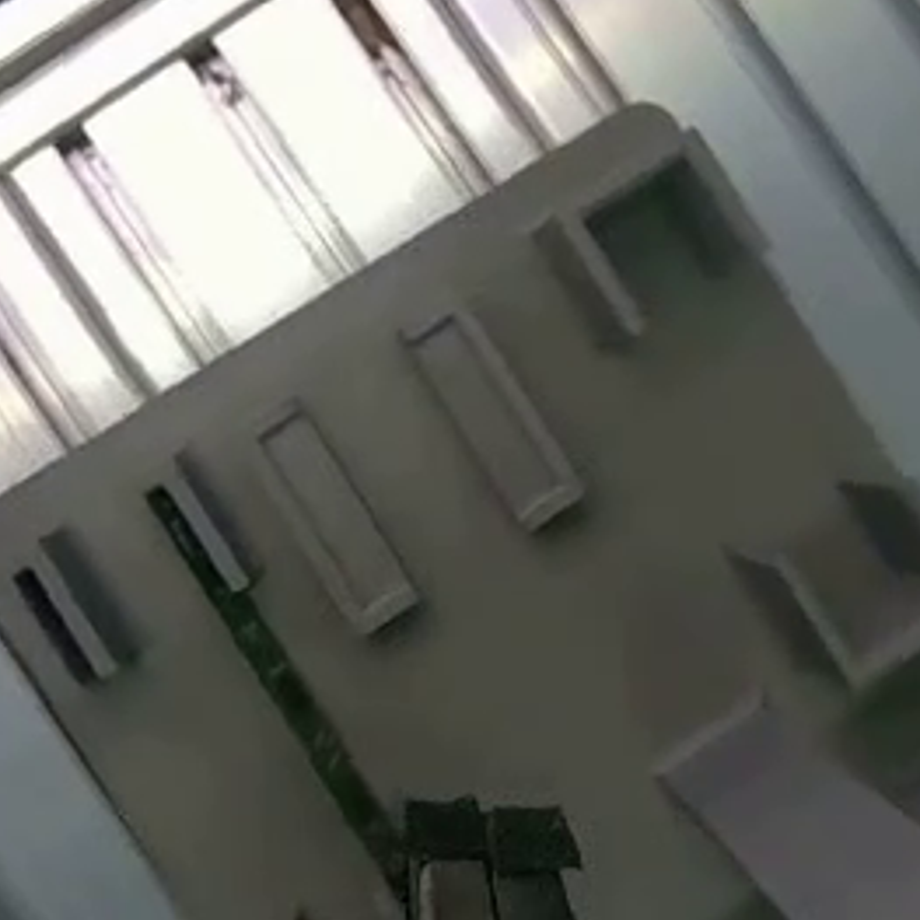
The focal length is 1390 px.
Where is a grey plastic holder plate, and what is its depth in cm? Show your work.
Position in the image: (494, 477)
Opposite edges: (158, 868), (869, 442)
Span in pixels = sqrt((869 - 158)**2 + (868 - 442)**2) = 829 px
True span ~ 20.4 cm
Depth = focal length * true span / span in pixels = 1390 * 20.4 / 829 = 34.2 cm
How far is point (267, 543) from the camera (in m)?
0.34
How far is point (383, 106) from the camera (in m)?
0.35
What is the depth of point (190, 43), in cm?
35.4
